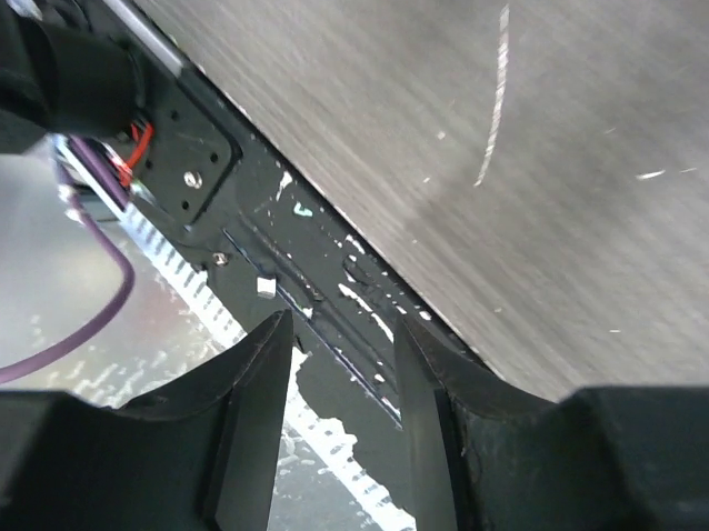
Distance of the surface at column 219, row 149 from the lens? 26.6 cm.
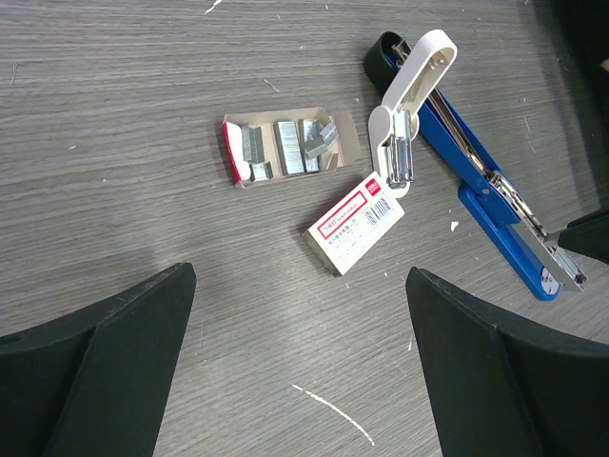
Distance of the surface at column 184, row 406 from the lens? 20.4 cm.
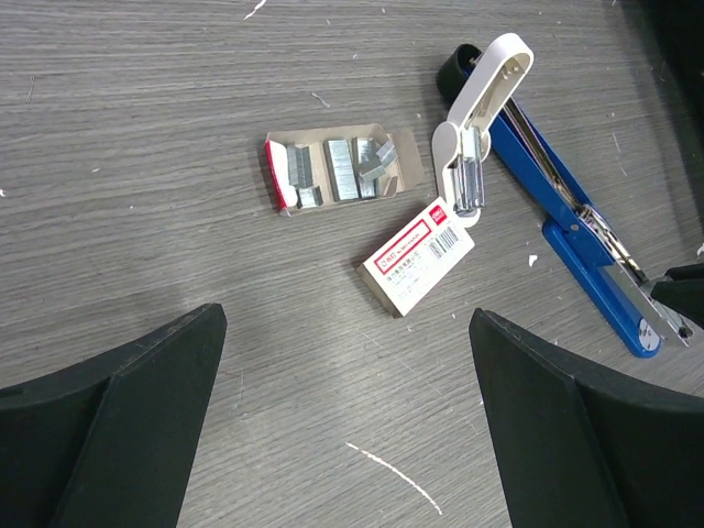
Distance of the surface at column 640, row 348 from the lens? 33.9 cm.
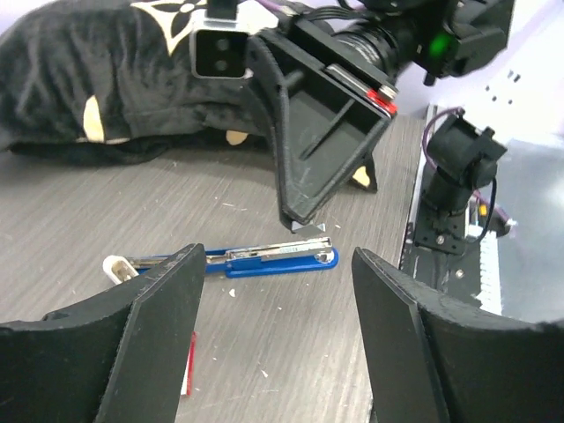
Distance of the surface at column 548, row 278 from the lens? 46.7 cm.
